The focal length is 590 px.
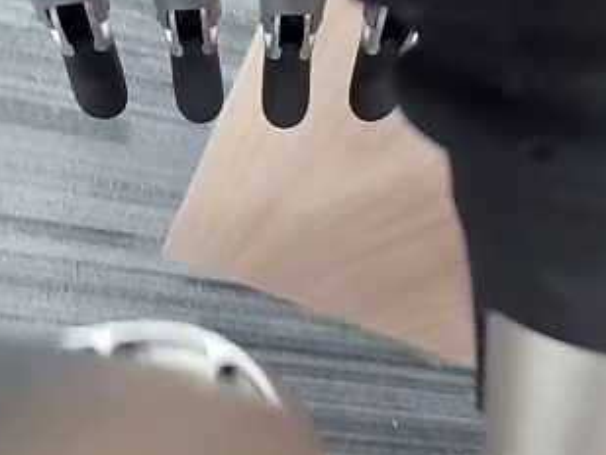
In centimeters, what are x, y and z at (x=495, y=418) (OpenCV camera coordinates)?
(2.0, 2.0, 6.5)

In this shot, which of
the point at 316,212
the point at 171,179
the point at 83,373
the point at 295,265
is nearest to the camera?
the point at 83,373

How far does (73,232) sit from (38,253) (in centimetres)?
3.9

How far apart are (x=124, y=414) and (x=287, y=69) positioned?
0.331ft

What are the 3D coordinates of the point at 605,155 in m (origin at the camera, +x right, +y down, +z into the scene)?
(0.022, -0.005, 0.045)

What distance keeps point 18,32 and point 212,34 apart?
573 millimetres

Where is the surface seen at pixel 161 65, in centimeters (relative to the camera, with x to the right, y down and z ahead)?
(-16.1, -18.5, 67.0)

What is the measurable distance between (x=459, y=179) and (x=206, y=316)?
568 mm

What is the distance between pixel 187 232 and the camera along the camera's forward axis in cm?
46.4

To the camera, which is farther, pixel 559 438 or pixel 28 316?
pixel 28 316

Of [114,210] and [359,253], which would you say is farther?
[114,210]

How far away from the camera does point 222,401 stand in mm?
156

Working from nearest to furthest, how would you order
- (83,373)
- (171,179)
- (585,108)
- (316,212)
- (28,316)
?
(585,108) → (83,373) → (316,212) → (28,316) → (171,179)

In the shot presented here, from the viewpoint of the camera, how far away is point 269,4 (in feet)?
0.466

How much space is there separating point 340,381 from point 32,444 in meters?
0.545

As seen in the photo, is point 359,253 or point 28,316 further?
point 28,316

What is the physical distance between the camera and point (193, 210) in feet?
1.383

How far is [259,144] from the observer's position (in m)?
0.308

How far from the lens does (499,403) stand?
0.209ft

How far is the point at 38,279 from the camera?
56.1 cm

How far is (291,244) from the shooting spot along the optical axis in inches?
16.84

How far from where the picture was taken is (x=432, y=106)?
54 millimetres

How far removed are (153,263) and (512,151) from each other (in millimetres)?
581
